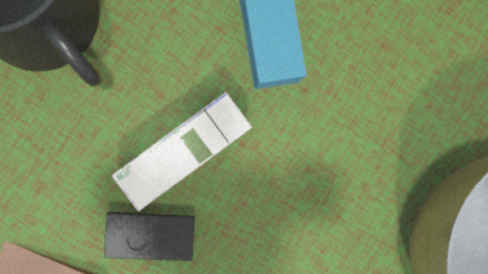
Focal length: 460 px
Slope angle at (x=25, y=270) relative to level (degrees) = 9
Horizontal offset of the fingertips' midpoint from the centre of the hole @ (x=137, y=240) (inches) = 1.9
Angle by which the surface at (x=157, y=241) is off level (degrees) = 0
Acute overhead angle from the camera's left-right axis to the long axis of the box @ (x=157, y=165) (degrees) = 37
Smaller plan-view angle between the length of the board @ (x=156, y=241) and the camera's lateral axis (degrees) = 3
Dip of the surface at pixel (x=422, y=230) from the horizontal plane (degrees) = 80
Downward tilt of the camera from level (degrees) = 82
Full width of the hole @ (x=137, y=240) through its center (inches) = 0.6
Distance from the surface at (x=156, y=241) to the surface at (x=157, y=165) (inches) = 2.3
